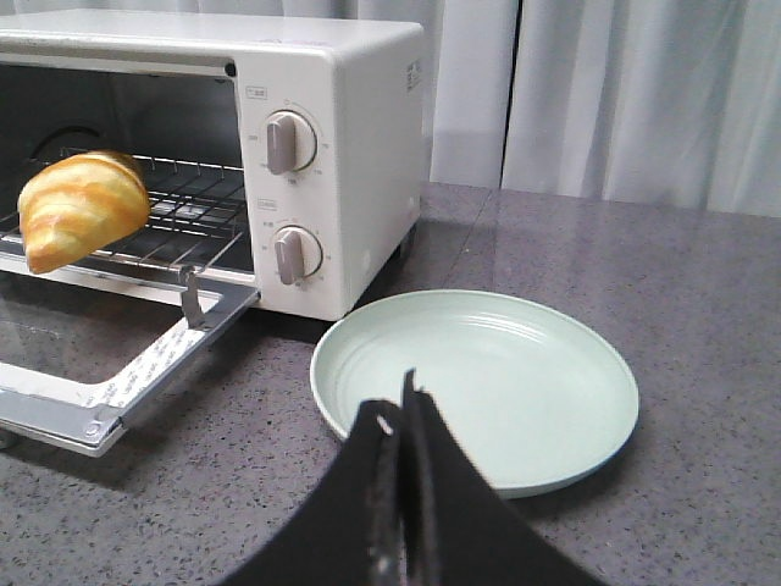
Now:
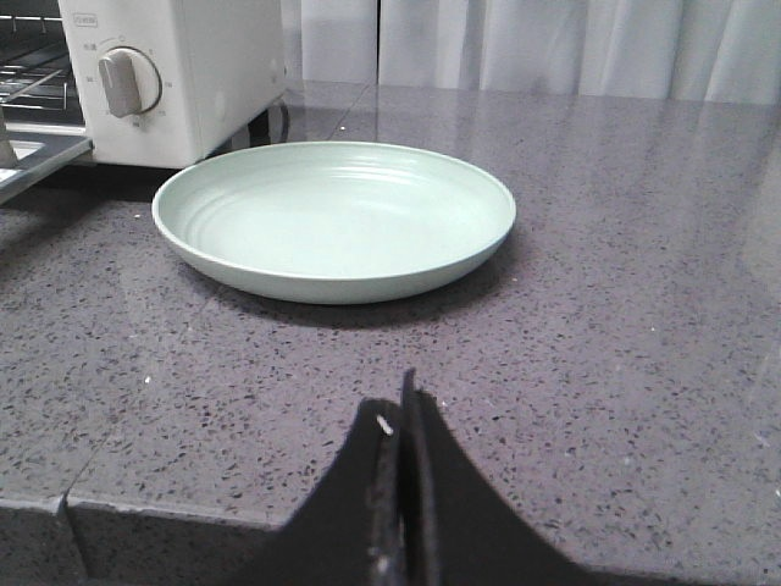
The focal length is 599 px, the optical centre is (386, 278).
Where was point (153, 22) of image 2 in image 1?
[321, 210]
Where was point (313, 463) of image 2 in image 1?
out of view
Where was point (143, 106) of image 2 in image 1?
[306, 272]
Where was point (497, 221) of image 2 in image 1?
[619, 405]
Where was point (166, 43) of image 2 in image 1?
[330, 226]
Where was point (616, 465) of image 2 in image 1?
out of view
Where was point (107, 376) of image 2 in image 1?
hidden
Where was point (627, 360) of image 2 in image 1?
out of view
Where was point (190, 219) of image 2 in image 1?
[338, 372]
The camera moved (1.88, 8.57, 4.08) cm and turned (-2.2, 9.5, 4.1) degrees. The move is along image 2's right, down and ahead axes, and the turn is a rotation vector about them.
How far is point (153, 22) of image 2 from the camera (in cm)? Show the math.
Match in image 1: (321, 210)
Lens distortion: small
With the camera's turn undone = (321, 210) rotated by (2.2, -9.5, -4.1) degrees = (211, 193)
Shift in y = 193 - 22 = 171 px
Pixels from centre = 193 - 278 = -85 px
Depth = (focal length · move down - pixels from centre · move ahead) / shift = (599 · 8.57 - (-85) · 4.08) / 171 = (5133.43 - (-346.8)) / 171 = 5480.23 / 171 = 32.0 cm
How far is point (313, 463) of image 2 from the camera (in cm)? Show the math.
Match in image 1: out of view, so can't triangulate
Estimated depth ≈ 20.2 cm
